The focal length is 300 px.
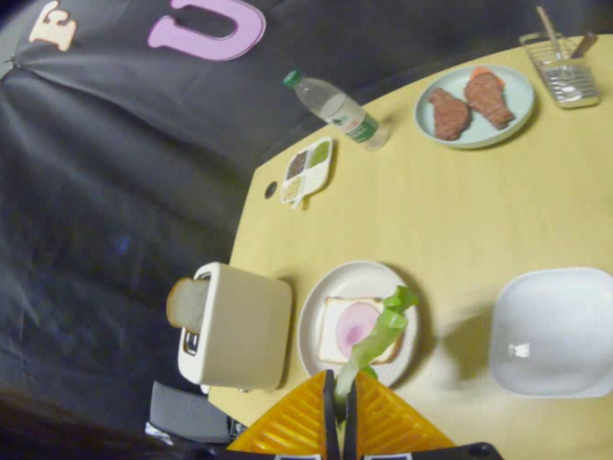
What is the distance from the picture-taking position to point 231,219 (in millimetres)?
1008

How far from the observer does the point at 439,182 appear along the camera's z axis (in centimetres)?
39.5

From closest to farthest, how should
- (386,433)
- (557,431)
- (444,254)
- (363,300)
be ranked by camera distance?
1. (386,433)
2. (557,431)
3. (444,254)
4. (363,300)

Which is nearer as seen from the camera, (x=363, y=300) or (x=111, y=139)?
(x=363, y=300)

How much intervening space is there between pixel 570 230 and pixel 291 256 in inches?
18.86

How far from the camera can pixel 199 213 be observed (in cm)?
96.9

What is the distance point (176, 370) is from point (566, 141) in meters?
1.198

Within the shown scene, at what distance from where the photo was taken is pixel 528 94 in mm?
299

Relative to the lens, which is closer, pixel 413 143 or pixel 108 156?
pixel 413 143

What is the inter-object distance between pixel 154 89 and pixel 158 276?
2.213 ft

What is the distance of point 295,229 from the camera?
0.620 m

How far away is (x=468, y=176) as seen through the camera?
1.183 ft

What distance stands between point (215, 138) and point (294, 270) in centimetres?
65.1

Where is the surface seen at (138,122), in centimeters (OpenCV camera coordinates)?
(-58.1, -43.1, 84.4)

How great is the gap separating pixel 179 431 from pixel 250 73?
1195 millimetres

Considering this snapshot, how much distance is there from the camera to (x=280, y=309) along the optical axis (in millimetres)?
499

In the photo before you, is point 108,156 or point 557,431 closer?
point 557,431

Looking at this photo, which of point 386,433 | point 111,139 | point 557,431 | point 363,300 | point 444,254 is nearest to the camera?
point 386,433

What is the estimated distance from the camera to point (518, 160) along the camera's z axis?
0.307 meters

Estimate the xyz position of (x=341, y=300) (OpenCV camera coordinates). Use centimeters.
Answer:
(4.8, 11.4, 41.1)

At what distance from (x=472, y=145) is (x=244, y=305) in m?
0.437

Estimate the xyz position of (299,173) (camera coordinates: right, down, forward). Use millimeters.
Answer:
(-19, -150, 680)

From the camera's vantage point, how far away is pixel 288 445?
7.3cm
